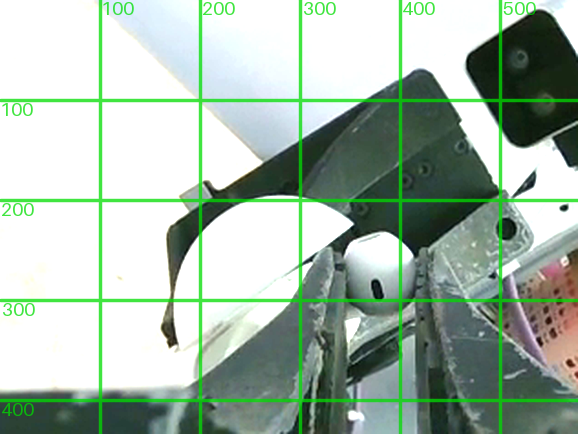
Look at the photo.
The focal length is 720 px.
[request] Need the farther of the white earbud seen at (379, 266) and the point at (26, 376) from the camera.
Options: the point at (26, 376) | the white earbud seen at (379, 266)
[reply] the point at (26, 376)
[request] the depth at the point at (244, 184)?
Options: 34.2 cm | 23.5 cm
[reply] 23.5 cm
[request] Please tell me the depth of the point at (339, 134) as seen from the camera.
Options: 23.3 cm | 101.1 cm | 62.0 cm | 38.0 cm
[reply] 23.3 cm
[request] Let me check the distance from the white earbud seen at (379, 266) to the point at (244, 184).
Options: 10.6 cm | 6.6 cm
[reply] 10.6 cm
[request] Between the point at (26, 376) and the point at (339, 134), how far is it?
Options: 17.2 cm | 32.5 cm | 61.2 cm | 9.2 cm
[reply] 32.5 cm
